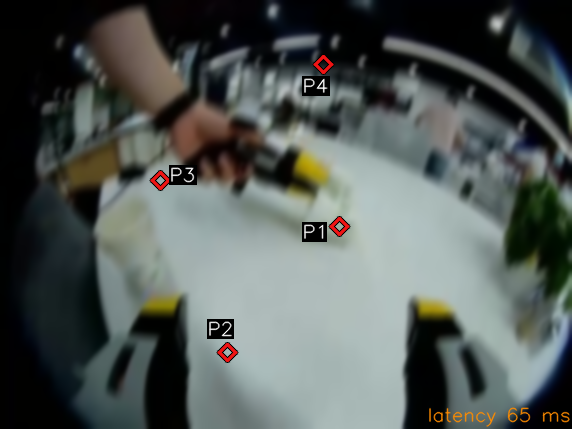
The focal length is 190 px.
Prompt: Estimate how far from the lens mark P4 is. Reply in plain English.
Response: In camera coordinates, mark P4 has a depth of 4.30 metres.

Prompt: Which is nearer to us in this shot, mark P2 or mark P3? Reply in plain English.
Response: Measured from the camera, the closer of mark P2 and mark P3 is mark P2.

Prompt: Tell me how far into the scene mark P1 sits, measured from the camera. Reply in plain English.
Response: By my estimate, mark P1 is 0.28 metres from the camera.

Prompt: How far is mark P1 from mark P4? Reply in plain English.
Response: A straight line from mark P1 to mark P4 would be 6.17 metres long.

